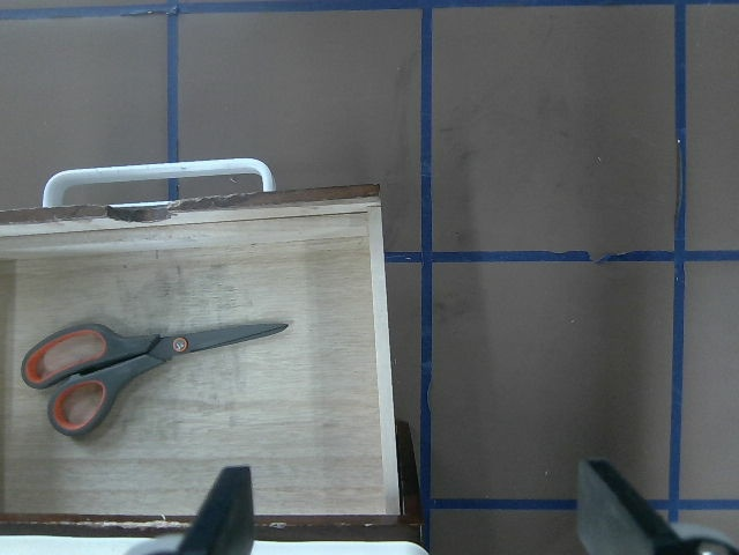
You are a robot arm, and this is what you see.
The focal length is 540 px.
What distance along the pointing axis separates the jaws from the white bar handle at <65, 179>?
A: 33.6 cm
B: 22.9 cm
B: 22.9 cm
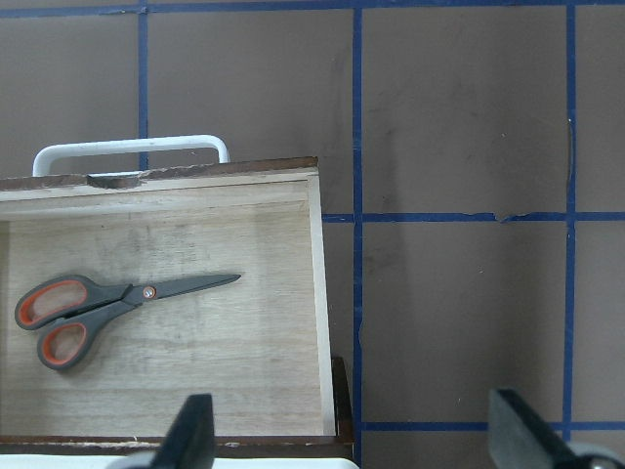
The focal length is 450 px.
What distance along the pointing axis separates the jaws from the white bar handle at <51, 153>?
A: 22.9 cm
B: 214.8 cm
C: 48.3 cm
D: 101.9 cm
A: 22.9 cm
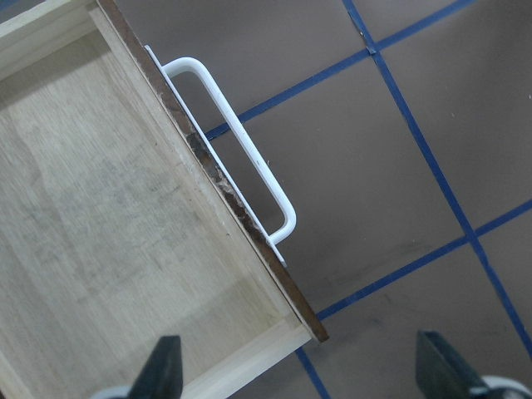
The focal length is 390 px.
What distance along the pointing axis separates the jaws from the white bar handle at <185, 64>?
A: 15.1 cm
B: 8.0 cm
A: 15.1 cm
